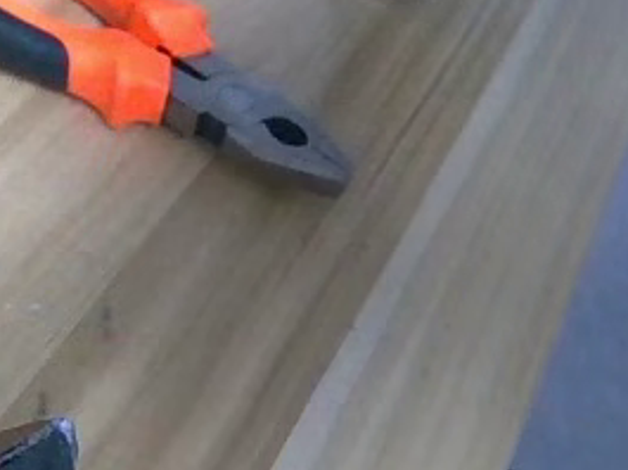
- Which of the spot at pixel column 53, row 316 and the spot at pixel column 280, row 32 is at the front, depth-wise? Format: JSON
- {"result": "spot at pixel column 53, row 316"}
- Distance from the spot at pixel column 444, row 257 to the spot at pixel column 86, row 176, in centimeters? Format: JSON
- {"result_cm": 10.5}
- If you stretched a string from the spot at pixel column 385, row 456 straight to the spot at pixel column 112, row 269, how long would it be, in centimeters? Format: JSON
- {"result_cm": 8.4}
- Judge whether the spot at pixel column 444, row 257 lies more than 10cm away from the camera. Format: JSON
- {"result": true}
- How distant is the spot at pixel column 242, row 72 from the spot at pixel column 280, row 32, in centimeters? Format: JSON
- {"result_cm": 4.7}
